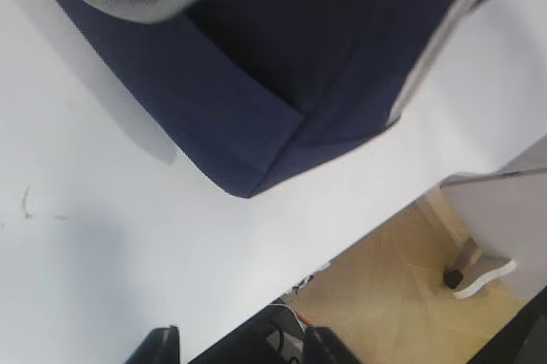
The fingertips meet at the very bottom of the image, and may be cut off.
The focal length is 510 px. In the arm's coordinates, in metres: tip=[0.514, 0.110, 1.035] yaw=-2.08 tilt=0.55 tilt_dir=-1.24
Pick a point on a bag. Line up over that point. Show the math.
Bag: pixel (295, 84)
Going straight down, the gripper lands at: (99, 284)
Gap right in the picture ≈ 0.057 m
Gap up in the picture ≈ 0.097 m
Picture right, in the arm's axes = (cos(yaw), sin(yaw)) = (cos(-2.08), sin(-2.08)) = (-0.487, -0.873)
Picture up, in the arm's axes = (-sin(yaw), cos(yaw)) = (0.873, -0.487)
Move = gap right × picture right + gap up × picture up = 0.057 × (-0.487, -0.873) + 0.097 × (0.873, -0.487) = (0.057, -0.097) m
Target = tip + move = (0.514, 0.110) + (0.057, -0.097) = (0.571, 0.013) m
Length of the move = √(0.057² + (-0.097)²) = 0.113 m
Lined up to begin with (within 0.02 m)? 0.113 ≥ 0.02, so no
